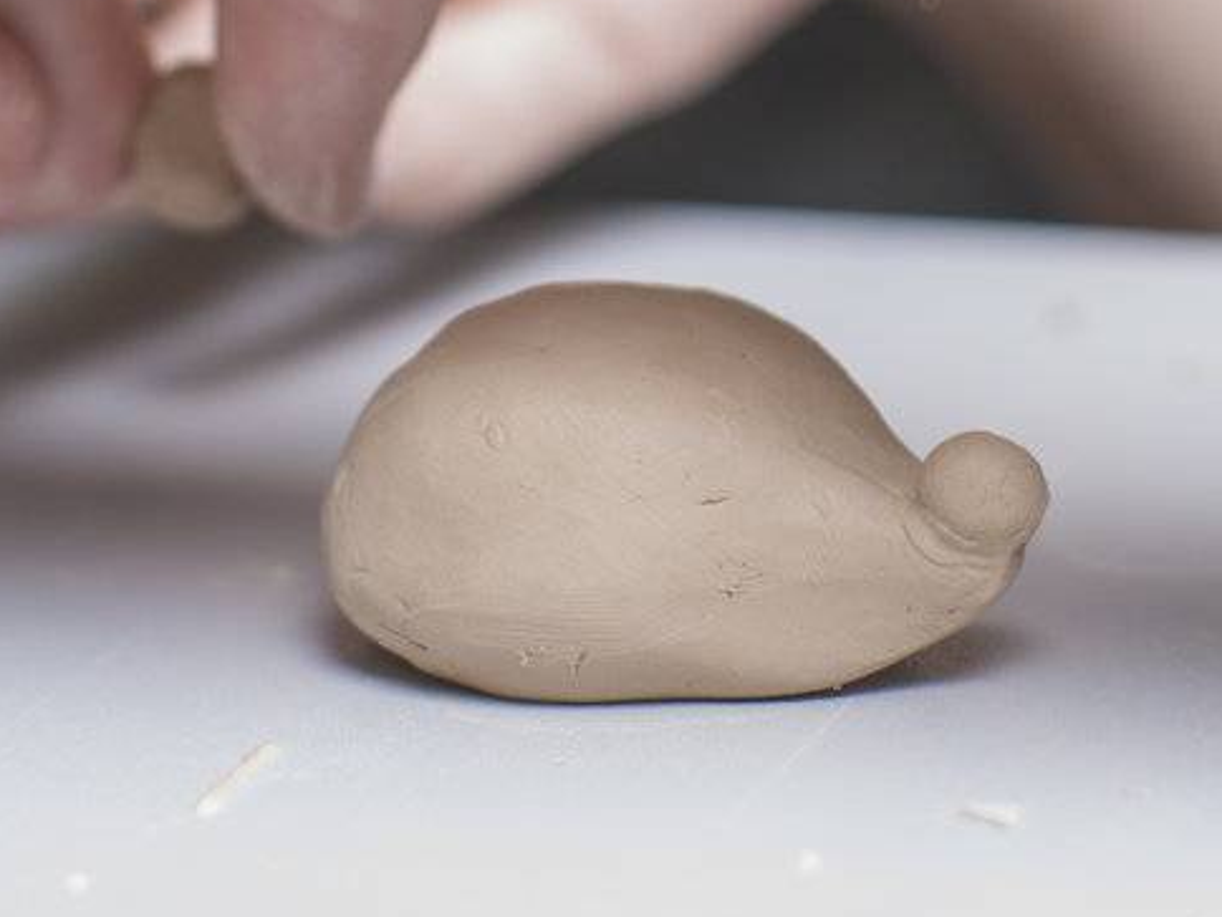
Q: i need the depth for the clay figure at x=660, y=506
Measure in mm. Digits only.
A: 528
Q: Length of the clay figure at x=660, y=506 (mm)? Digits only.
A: 63
